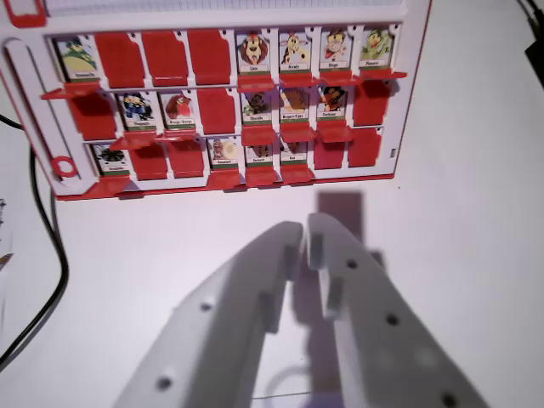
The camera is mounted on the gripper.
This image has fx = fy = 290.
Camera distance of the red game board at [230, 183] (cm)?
Roughly 26 centimeters.
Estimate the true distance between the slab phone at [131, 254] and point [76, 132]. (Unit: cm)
I can't see the slab phone here.
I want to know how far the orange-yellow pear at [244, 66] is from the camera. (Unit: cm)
I'd need a view that shows the orange-yellow pear, and this one doesn't.
